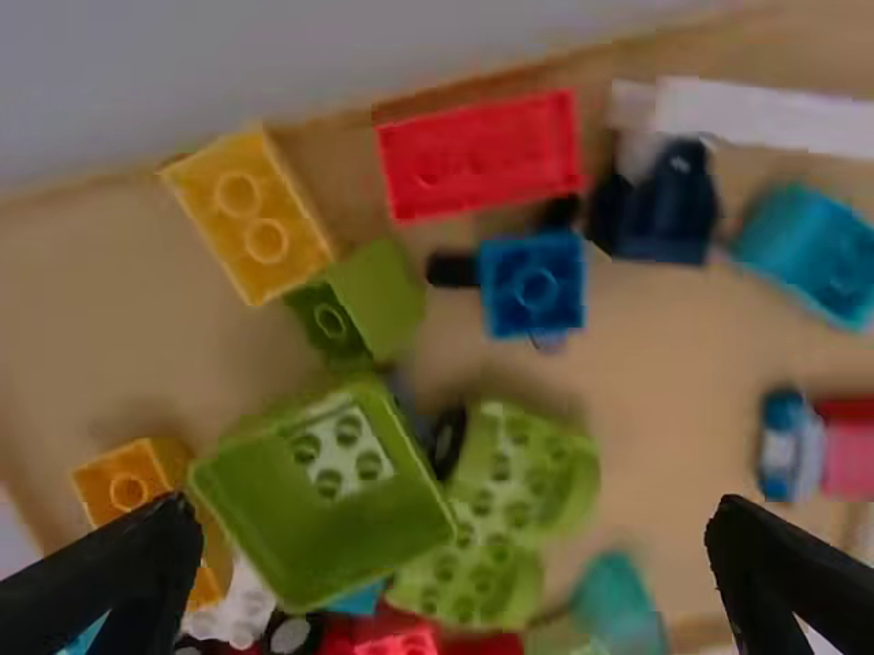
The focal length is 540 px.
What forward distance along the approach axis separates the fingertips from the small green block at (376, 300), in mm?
~93 mm.
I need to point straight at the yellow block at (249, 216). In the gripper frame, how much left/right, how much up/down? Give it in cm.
6 cm to the left; 3 cm up.
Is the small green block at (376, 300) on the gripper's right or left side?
Left.
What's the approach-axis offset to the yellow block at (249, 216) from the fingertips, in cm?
~9 cm.
